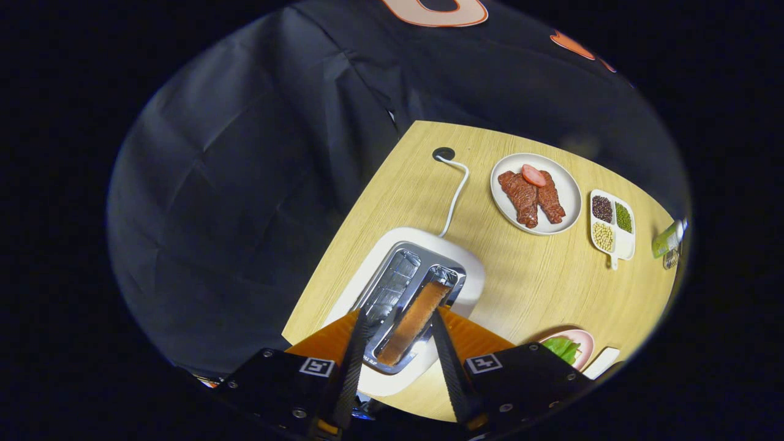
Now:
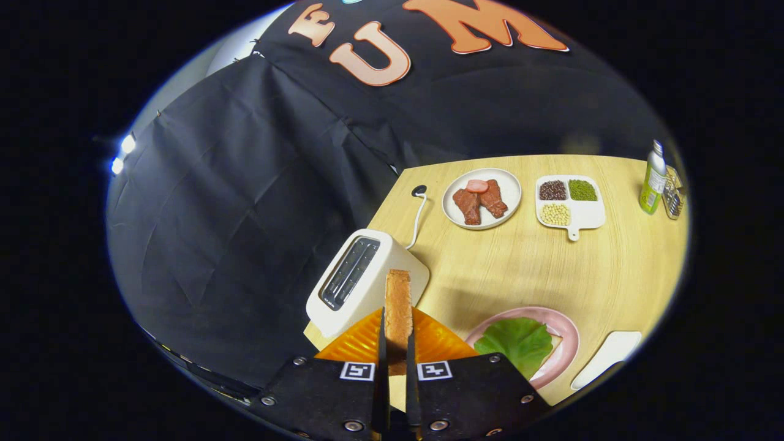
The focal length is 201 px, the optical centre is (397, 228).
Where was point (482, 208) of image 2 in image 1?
[539, 207]
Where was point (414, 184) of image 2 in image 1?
[434, 143]
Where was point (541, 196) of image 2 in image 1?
[594, 211]
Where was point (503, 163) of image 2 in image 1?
[551, 153]
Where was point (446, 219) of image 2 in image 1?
[490, 207]
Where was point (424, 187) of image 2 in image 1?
[450, 151]
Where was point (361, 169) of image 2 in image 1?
[351, 110]
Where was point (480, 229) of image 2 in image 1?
[535, 234]
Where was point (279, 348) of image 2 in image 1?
[244, 331]
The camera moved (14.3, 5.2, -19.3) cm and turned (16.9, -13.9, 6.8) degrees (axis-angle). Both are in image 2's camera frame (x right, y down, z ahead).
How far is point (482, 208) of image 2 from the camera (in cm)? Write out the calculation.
Match in image 1: (539, 207)
Lens distortion: too large to triangulate
Estimated depth ≈ 45.9 cm
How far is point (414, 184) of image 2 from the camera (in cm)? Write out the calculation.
Match in image 1: (434, 143)
Lens distortion: too large to triangulate
Estimated depth ≈ 72.8 cm
